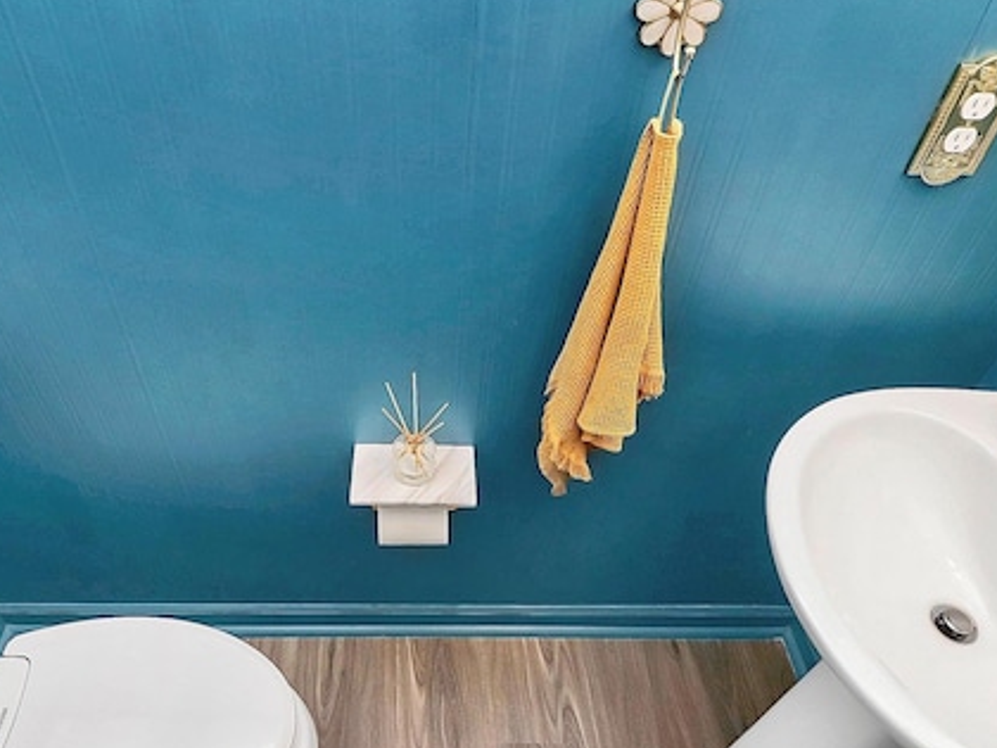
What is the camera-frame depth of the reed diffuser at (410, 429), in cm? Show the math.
Edge pixels: (417, 372), (404, 483)
Actual size across the line of sight ≈ 17.5 cm
Apparent size = √((417 − 404)² + (483 − 372)²) = 112 px
Focal length ≈ 780 px
Distance = focal length × actual size ÷ apparent size = 780 × 17.5 ÷ 112 = 121.9 cm
